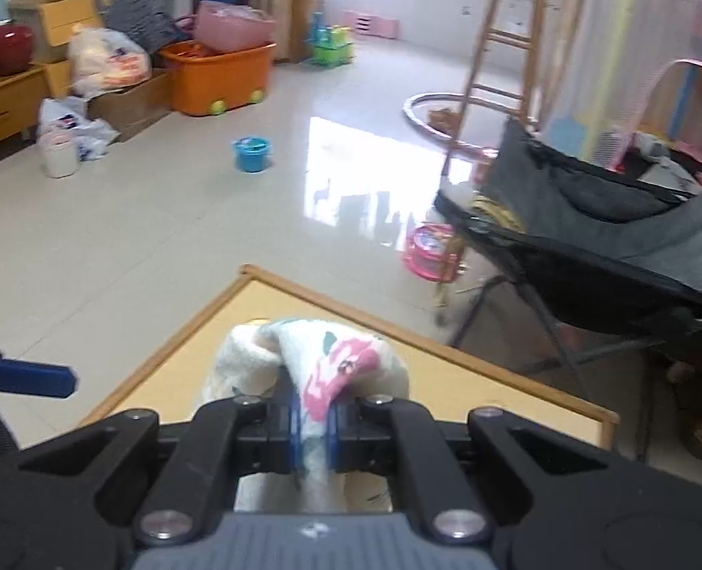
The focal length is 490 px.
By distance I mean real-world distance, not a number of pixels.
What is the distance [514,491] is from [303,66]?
324.9 centimetres

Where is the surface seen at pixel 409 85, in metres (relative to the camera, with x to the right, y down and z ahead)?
(0.387, -1.256, 2.983)

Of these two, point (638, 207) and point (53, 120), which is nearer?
point (638, 207)

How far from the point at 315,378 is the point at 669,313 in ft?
2.540

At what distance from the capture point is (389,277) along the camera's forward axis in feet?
4.738

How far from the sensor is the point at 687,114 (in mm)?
2056

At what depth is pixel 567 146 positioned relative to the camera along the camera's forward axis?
144.6 centimetres

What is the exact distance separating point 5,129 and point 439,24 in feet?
11.700

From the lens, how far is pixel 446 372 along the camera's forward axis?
537mm

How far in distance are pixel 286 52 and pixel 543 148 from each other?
230.9cm

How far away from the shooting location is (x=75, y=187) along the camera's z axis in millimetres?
1555

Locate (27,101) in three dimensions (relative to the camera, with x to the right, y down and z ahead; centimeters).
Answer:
(-121.3, -68.7, 151.4)

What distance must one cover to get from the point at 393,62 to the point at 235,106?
5.170 ft

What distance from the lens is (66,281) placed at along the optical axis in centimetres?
120.2

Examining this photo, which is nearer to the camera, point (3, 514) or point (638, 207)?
point (3, 514)

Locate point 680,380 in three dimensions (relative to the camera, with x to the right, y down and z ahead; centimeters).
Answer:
(91.8, 27.4, 115.6)

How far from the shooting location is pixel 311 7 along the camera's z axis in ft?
9.534

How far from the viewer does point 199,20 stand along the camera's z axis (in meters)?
1.982

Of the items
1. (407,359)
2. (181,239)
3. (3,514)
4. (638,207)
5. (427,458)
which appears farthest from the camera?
(181,239)

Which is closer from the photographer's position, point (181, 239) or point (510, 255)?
point (510, 255)

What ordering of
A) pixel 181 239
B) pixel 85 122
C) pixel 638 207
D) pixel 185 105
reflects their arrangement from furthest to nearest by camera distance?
1. pixel 185 105
2. pixel 85 122
3. pixel 181 239
4. pixel 638 207

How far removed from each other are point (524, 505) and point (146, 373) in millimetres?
476

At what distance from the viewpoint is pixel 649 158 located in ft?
5.488
